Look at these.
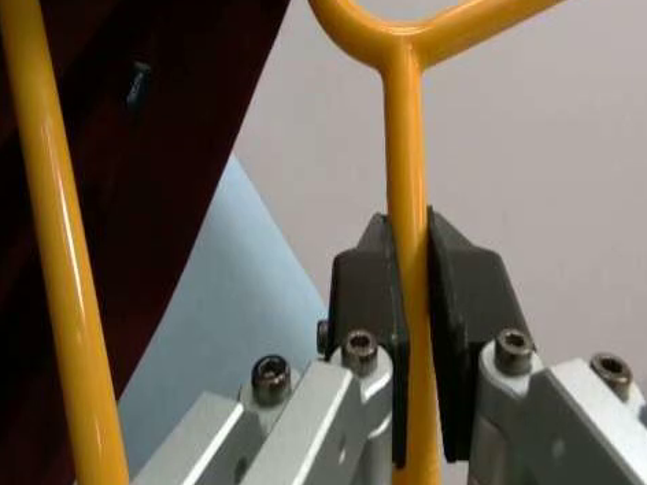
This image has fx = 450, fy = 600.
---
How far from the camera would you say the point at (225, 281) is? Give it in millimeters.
568
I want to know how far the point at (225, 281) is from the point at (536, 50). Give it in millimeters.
515
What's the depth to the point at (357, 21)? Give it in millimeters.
136
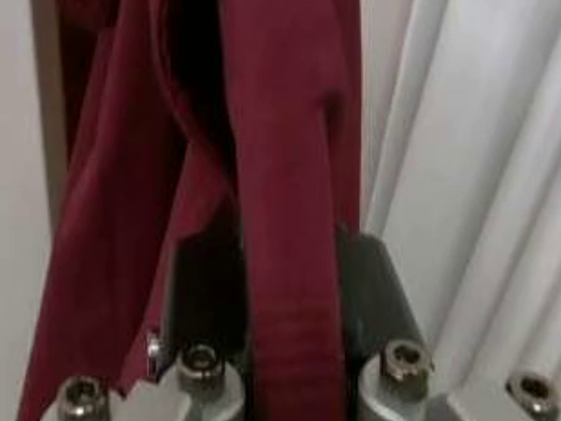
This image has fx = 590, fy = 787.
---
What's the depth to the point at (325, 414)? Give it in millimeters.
96
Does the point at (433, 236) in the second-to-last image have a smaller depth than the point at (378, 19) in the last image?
Yes.
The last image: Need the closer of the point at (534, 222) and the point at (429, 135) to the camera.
point at (534, 222)
